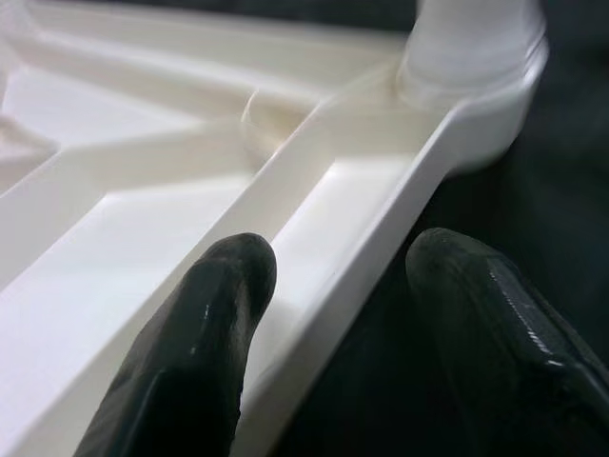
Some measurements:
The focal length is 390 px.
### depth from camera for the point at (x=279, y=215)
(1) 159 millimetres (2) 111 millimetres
(1)

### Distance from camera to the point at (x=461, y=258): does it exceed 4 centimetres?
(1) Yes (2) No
(1)

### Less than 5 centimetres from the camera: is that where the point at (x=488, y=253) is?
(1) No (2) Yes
(1)

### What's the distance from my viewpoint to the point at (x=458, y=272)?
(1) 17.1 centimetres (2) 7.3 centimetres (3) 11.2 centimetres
(2)

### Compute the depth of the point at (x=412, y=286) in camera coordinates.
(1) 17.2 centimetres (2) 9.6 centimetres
(2)

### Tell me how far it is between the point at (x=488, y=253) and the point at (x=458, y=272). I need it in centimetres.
0.7 centimetres

